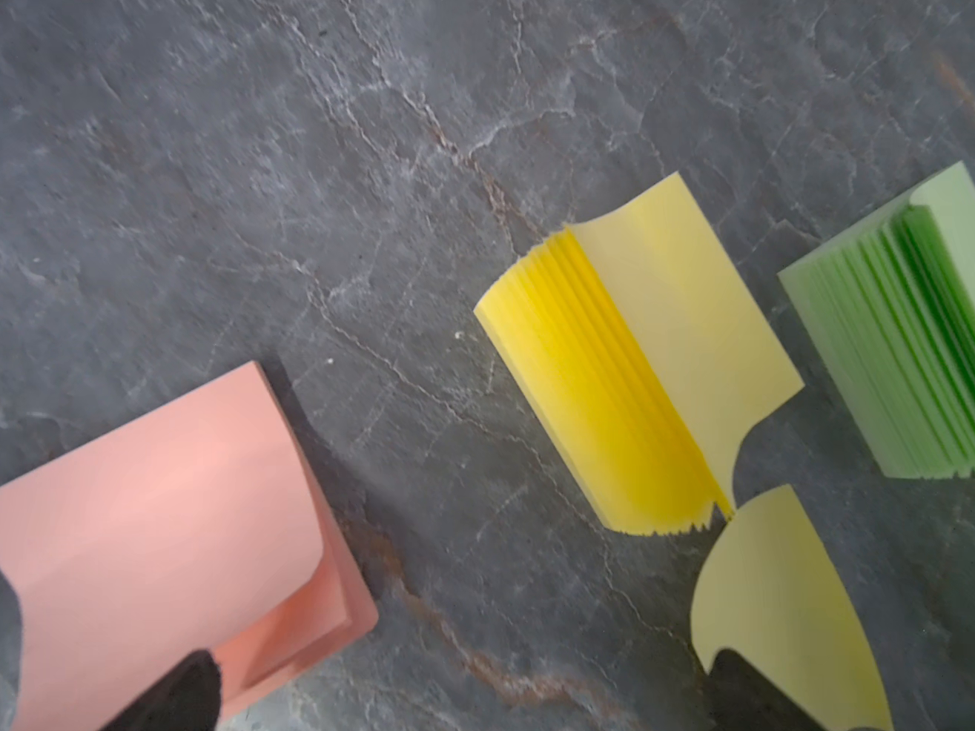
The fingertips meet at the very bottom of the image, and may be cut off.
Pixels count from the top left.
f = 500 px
Distance and direction, both horizontal and vertical, from the gripper's aim to the curled top page near (x=624, y=321)?
A. right 40 mm / up 49 mm B. right 40 mm / down 49 mm C. left 40 mm / down 49 mm D. left 40 mm / up 49 mm
=> A
Estimate how much forward motion is left before the fingertips draw level with the curled top page near (x=624, y=321).
A. 326 mm B. 57 mm C. 101 mm D. 182 mm
=> B
